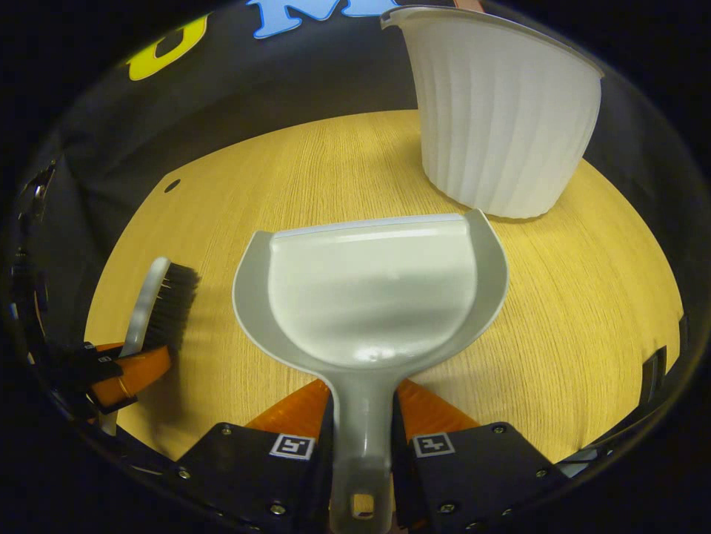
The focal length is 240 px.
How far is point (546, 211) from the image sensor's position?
0.207 metres

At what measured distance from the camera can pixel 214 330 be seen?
0.200 m

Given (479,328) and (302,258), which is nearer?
(479,328)

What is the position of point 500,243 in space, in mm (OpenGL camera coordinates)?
(104, 20, -147)

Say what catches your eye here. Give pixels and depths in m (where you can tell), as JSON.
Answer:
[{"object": "desktop", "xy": [588, 311]}, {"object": "pale dustpan", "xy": [369, 293], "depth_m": 0.168}, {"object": "white ribbed garbage bin", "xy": [495, 119], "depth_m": 0.131}]

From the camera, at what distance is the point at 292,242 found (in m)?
0.191

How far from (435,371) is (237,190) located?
0.394 meters

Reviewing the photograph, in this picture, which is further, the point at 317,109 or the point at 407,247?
the point at 317,109

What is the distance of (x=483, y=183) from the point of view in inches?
7.78

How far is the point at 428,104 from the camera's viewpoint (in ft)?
0.551

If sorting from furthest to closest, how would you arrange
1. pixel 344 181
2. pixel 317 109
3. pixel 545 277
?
1. pixel 317 109
2. pixel 344 181
3. pixel 545 277

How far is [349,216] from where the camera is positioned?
26.1 cm

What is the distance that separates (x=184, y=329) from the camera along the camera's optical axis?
205 mm

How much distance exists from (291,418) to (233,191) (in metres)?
0.380

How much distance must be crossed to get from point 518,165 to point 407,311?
180mm

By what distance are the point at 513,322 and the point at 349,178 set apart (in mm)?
278

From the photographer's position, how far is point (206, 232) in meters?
0.292

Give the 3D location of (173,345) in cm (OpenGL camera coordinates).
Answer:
(-20.5, -9.8, -19.4)
